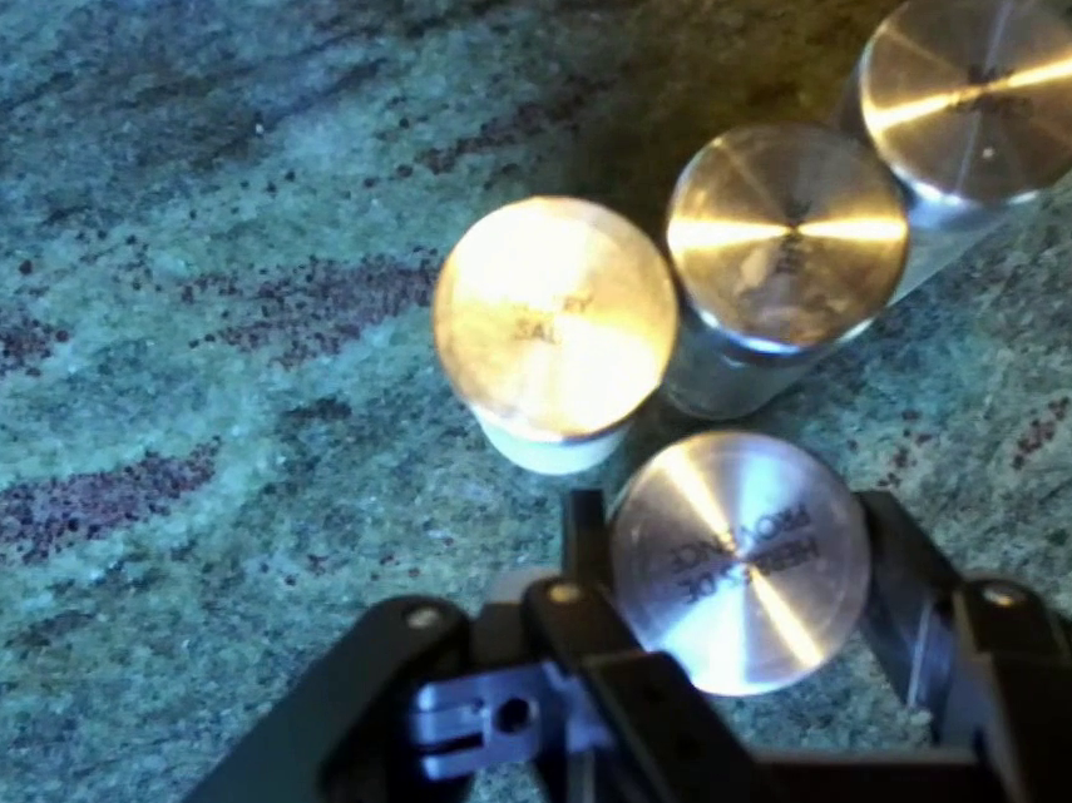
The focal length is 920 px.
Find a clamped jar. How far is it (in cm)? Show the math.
Pixel: (740, 569)
Opposite edges: (632, 475), (846, 642)
Apparent size = sqrt((846 - 632)^2 + (642 - 475)^2) = 271 px
Actual size: about 4.2 cm
Distance from the camera = focal length * actual size / apparent size = 920 * 4.2 / 271 = 14.3 cm
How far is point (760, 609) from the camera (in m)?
0.140
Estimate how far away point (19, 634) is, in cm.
25.0
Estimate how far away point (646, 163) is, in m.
0.260
